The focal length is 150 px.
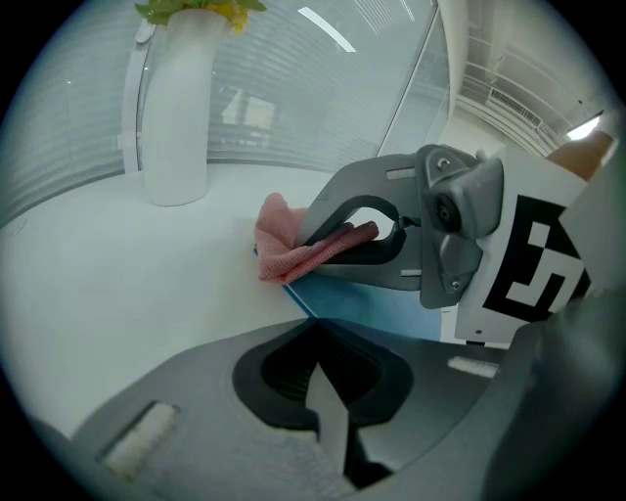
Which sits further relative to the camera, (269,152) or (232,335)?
(269,152)

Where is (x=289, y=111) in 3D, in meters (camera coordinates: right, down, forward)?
(-0.074, -0.421, 0.358)

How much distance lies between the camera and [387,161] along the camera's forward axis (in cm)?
8.9

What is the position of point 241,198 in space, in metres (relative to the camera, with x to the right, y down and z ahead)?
(-0.125, -0.085, 0.235)

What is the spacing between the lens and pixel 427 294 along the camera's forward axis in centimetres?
9.9

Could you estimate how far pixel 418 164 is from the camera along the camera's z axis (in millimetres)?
76

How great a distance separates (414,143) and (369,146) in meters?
0.88

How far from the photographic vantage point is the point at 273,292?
13.0cm

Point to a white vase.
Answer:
(177, 118)

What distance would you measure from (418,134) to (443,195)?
173.0cm

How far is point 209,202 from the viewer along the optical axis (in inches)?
7.78

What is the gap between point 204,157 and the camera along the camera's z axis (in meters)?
0.17

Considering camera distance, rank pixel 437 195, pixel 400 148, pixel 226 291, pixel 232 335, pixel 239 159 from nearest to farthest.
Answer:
pixel 437 195, pixel 232 335, pixel 226 291, pixel 239 159, pixel 400 148

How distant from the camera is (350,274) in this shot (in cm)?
12.7

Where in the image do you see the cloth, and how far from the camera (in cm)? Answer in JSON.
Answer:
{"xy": [279, 246], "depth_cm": 13.6}

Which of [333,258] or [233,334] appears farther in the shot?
[333,258]

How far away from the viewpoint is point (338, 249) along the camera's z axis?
0.12 metres

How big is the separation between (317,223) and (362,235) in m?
0.04

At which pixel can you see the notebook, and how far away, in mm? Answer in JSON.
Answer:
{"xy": [377, 308], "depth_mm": 139}

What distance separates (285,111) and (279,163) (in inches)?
6.86
